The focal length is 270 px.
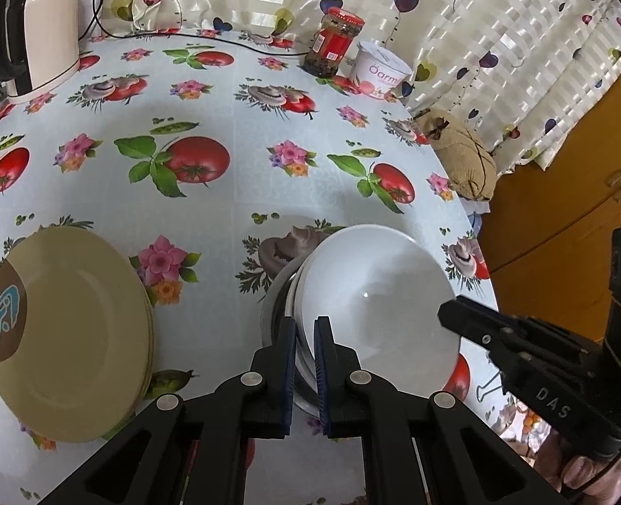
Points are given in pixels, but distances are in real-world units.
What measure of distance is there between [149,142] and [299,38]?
0.435 m

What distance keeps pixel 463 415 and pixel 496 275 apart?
1.092 meters

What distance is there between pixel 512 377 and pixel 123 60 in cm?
56.4

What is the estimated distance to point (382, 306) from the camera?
0.185 meters

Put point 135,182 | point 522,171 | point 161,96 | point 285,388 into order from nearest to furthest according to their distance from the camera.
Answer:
point 285,388 < point 135,182 < point 161,96 < point 522,171

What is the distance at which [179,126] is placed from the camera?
9.93 inches

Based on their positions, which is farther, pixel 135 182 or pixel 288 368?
pixel 135 182

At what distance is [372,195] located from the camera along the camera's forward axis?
0.310m

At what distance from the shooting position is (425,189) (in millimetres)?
366

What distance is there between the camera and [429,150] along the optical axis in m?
0.421

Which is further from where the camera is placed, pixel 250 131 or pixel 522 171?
pixel 522 171

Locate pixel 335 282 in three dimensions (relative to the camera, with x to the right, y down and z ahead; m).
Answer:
(0.015, 0.019, 0.167)

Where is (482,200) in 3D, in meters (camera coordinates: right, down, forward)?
(0.476, -0.143, 0.634)

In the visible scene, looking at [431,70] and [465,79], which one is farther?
[465,79]

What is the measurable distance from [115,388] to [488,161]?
89.0cm

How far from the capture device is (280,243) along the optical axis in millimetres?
236

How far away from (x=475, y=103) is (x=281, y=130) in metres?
0.748

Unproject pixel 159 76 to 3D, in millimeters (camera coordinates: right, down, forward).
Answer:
(-210, -249, 279)

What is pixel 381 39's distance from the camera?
466 millimetres

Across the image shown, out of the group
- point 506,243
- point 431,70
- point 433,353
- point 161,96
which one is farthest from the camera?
point 506,243

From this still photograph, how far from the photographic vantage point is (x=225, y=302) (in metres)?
0.195

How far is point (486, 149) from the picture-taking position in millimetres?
666

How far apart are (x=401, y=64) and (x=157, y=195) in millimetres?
493
